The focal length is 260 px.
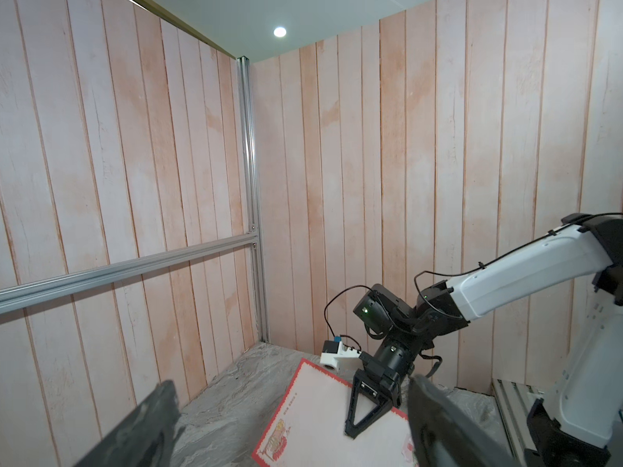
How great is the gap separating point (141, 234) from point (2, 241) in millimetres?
223

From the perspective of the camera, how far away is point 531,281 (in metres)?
0.388

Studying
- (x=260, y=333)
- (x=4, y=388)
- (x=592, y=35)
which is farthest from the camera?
(x=260, y=333)

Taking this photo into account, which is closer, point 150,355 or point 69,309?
point 69,309

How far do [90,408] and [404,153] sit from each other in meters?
0.894

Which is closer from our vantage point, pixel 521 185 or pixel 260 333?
pixel 521 185

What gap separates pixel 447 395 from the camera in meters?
0.659

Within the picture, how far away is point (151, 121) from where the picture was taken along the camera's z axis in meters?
0.604

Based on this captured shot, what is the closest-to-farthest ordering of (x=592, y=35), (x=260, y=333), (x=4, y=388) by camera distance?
(x=4, y=388) < (x=592, y=35) < (x=260, y=333)

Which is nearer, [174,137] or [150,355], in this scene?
[150,355]

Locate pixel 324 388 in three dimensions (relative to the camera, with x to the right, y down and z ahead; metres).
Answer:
(0.021, 0.244, 0.436)

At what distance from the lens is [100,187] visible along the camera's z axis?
0.505 m

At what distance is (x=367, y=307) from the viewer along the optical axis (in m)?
0.468

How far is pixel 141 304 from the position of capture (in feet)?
1.878

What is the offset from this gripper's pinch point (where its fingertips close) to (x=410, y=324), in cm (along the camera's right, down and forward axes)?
(17.1, 9.0, 35.3)

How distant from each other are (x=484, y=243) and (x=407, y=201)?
20.6 centimetres

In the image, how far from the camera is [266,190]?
909 millimetres

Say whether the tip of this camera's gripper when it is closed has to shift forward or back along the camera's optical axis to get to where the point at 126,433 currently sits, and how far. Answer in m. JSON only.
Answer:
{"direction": "back", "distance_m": 0.030}

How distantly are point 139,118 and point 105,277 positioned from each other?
34.2 centimetres

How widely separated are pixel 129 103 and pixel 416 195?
2.390ft

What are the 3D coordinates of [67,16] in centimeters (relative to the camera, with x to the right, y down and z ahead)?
(-45.3, -37.8, 46.2)

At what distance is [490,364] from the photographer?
707 millimetres

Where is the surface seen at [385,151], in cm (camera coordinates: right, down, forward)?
(20.4, -21.2, 75.0)

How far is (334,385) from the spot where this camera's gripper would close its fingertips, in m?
0.390

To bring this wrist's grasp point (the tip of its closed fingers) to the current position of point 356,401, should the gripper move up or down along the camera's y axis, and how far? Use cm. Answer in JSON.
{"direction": "down", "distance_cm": 18.9}

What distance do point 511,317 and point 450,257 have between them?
18.9 centimetres

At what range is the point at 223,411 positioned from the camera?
62.5 cm
